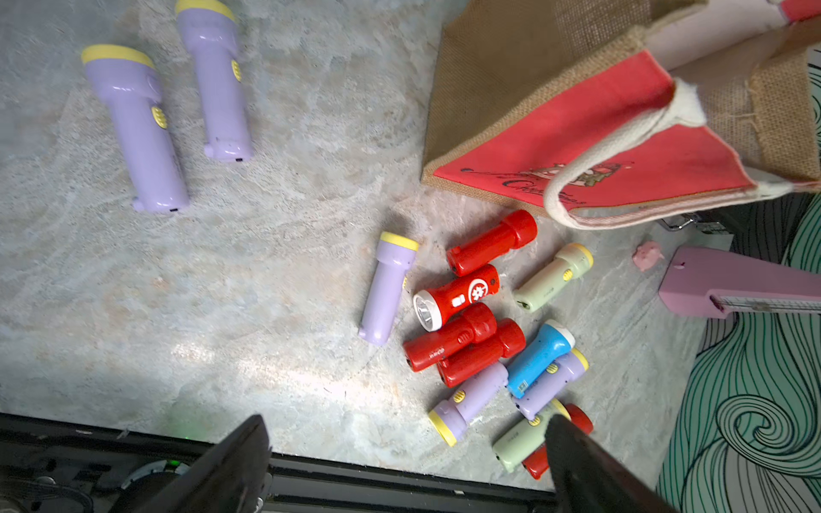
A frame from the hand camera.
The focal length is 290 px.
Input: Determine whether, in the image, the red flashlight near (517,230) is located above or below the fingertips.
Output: Above
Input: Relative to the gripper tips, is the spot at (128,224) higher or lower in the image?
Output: Higher
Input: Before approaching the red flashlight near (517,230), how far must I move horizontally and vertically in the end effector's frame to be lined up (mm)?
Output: 150 mm right, 50 mm down
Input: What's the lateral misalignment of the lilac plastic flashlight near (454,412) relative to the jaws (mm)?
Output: 64 mm right
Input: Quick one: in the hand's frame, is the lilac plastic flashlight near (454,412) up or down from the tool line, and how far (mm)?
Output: 242 mm down
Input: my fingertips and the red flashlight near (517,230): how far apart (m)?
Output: 0.335 m
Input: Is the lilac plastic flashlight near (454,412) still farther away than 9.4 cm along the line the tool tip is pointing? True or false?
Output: True
